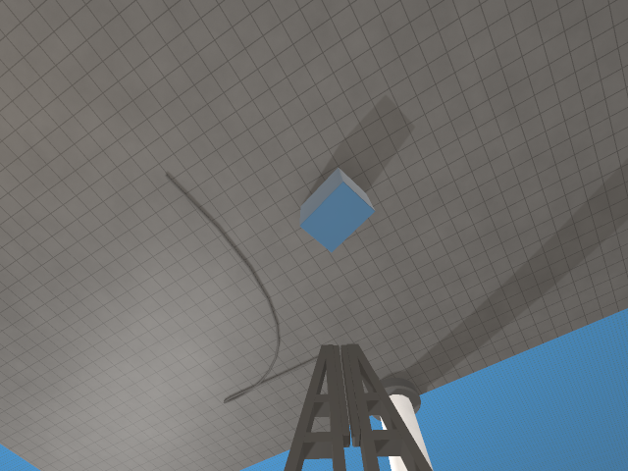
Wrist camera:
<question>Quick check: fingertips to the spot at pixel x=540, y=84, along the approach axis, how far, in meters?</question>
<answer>Around 0.322 meters.</answer>
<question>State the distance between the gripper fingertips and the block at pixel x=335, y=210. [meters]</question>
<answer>Around 0.260 meters.</answer>
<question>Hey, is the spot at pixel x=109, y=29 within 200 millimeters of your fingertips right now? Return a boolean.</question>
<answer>False</answer>
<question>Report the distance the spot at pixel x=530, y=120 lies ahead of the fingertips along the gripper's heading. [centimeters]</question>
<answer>Around 32.4 centimeters.</answer>
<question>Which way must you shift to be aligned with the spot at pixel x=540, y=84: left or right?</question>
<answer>Right.</answer>
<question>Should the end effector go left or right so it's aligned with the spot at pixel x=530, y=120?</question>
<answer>Right.</answer>
